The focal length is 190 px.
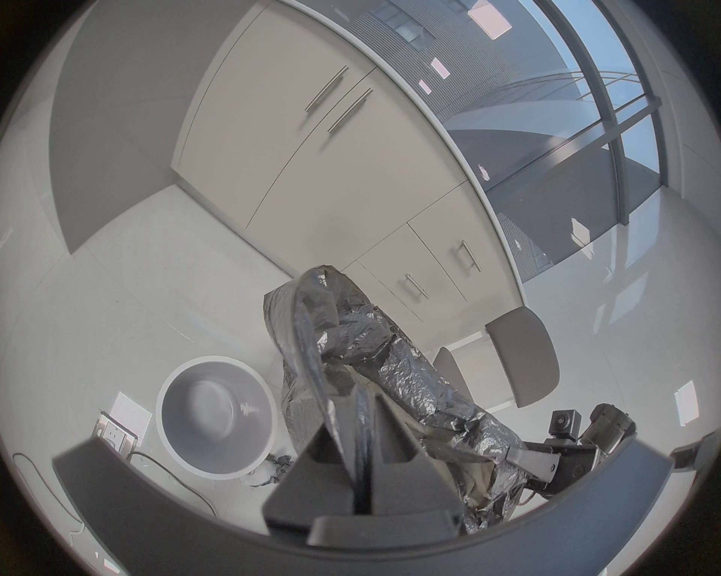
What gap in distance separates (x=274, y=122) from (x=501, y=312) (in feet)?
3.707

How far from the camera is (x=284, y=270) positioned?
858mm

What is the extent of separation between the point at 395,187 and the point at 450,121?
0.694 metres

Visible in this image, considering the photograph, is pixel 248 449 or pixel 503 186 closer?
pixel 248 449

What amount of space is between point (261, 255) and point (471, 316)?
3.252 feet

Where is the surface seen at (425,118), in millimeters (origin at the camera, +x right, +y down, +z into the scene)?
(160, -419, 368)

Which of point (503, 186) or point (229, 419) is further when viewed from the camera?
point (503, 186)

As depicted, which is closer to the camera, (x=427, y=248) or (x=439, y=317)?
(x=427, y=248)

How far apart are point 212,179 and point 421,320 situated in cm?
102.3

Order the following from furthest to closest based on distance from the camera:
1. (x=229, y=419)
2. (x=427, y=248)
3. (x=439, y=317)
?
(x=439, y=317) → (x=427, y=248) → (x=229, y=419)

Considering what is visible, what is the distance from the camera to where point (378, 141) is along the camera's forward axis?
0.426 metres

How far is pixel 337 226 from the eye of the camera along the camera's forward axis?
61.4 centimetres

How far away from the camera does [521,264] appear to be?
1.186 m

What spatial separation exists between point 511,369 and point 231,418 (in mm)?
939

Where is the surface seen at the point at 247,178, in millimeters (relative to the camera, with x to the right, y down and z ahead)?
(-361, -353, 518)

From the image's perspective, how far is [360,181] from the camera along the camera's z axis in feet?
1.663

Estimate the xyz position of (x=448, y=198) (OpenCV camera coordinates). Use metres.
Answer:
(0.254, -0.261, 0.502)

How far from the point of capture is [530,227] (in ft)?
3.221

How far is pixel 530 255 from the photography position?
1.121m

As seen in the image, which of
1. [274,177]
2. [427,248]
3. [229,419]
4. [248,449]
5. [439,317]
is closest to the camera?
[248,449]

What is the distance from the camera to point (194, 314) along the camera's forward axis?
0.492m

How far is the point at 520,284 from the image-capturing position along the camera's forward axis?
2.132 feet

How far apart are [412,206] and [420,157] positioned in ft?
0.467
